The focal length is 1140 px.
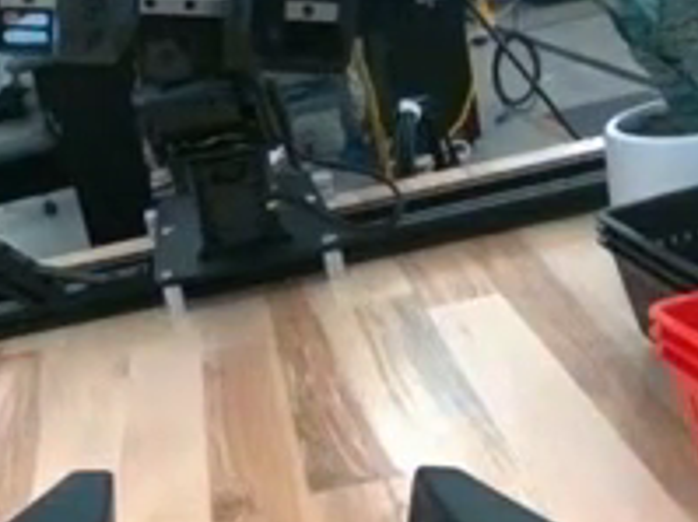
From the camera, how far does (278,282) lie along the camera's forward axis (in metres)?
0.793

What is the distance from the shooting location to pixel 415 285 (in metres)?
0.734

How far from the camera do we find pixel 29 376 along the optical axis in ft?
2.270

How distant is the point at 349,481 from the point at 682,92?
1.060ft

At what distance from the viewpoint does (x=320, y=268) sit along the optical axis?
800 mm

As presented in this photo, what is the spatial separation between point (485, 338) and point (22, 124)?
2.715ft

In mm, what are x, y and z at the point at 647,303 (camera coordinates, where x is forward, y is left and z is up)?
(586, -141, -22)

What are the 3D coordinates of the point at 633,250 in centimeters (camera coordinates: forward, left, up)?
(58.5, -13.4, 0.4)

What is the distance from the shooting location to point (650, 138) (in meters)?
0.668

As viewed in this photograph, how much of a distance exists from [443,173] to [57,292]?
0.320 m

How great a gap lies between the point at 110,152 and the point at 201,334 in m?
0.537

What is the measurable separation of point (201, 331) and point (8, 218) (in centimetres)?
61.4

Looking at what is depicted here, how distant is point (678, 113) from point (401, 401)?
257 mm

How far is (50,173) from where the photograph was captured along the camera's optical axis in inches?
48.43

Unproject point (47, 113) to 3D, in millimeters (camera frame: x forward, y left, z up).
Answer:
(1205, 326, 159)

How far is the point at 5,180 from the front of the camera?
1.217 m

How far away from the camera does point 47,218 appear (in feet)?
4.142

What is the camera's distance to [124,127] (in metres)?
1.196
